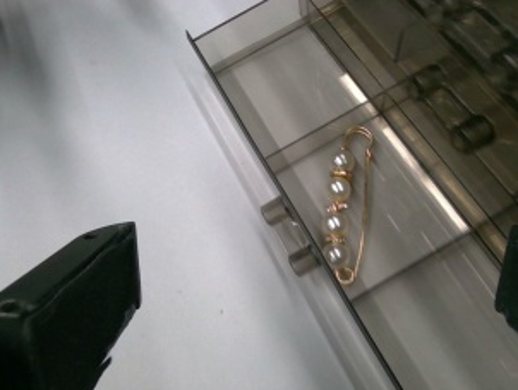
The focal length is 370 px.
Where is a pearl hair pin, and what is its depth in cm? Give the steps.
Position in the image: (337, 251)
Endpoints: (332, 203), (367, 208)
Size in pixels = sqrt((367 - 332)^2 + (208 - 203)^2) = 35 px
Physical size ≈ 1.7 cm
Distance from the camera = focal length * physical size / size in pixels = 370 * 1.7 / 35 = 18.0 cm
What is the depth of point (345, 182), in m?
0.177
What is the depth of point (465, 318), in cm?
15.1
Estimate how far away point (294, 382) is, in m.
0.152
